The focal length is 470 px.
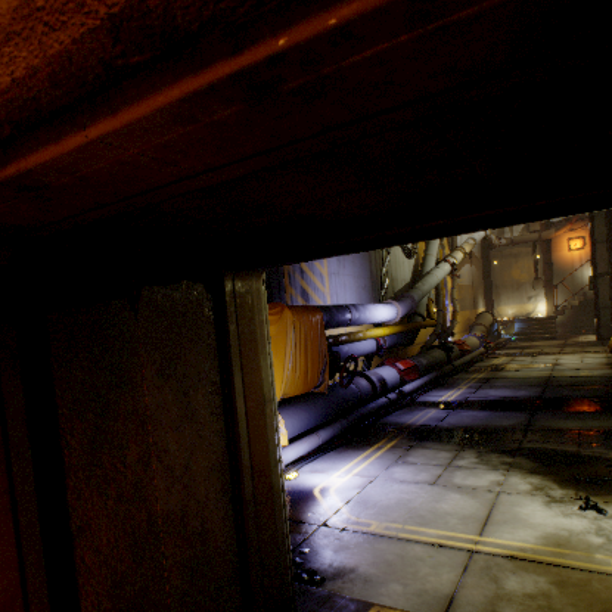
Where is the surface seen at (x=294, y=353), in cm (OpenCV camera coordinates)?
(-21, 84, 794)

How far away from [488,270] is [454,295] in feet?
33.5

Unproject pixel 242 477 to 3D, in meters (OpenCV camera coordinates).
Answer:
(-0.34, 0.93, 2.45)

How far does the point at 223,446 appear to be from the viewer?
243 cm

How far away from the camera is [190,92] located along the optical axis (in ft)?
2.24

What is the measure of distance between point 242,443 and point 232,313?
2.31 feet

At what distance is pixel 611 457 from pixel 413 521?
10.5 ft

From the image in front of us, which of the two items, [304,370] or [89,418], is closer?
[89,418]

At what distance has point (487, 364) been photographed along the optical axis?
17.0 meters

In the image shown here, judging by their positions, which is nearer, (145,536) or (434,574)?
(145,536)

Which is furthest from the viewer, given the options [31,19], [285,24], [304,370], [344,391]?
[344,391]

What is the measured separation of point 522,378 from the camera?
43.7ft

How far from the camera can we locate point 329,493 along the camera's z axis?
563cm

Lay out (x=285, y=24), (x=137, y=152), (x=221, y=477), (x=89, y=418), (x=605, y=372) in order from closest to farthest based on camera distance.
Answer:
(x=285, y=24)
(x=137, y=152)
(x=89, y=418)
(x=221, y=477)
(x=605, y=372)

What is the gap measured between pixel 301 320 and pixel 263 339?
5.46 metres

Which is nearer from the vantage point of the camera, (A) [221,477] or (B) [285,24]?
(B) [285,24]

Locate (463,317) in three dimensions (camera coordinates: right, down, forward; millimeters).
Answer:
(8272, 767, 25224)

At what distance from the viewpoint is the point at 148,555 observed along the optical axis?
1.93m

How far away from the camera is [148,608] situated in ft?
6.21

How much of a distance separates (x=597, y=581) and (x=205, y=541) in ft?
9.97

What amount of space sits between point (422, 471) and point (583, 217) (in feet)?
90.1

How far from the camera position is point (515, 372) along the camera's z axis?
14.6m

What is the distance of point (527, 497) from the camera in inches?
198
